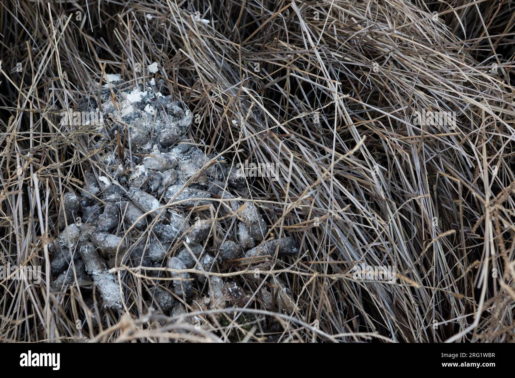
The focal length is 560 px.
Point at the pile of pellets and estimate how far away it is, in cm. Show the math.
Location: (158, 212)
Endpoints: (84, 107), (224, 306)
Size in pixels = sqrt((224 - 84)^2 + (306 - 107)^2) = 243 px
Real size: about 22.0 cm
Depth = focal length * real size / size in pixels = 560 * 22.0 / 243 = 50.7 cm
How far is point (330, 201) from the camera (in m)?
0.498
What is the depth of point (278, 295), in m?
0.486
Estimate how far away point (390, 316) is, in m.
0.479
